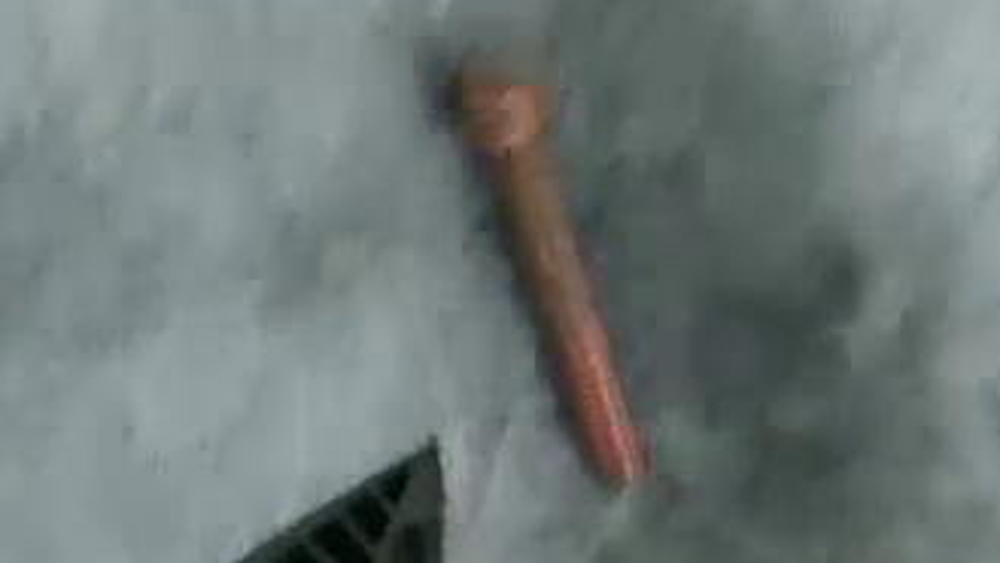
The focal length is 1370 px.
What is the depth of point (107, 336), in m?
0.223
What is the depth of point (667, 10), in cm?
24.0
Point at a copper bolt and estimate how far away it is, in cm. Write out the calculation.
Pixel: (500, 111)
Edge pixels: (493, 71), (606, 478)
Span in the image = sqrt((606 - 493)^2 + (478 - 71)^2) = 422 px
True span: about 7.0 cm
Depth = focal length * true span / span in the image = 1370 * 7.0 / 422 = 22.7 cm
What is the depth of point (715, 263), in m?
0.237
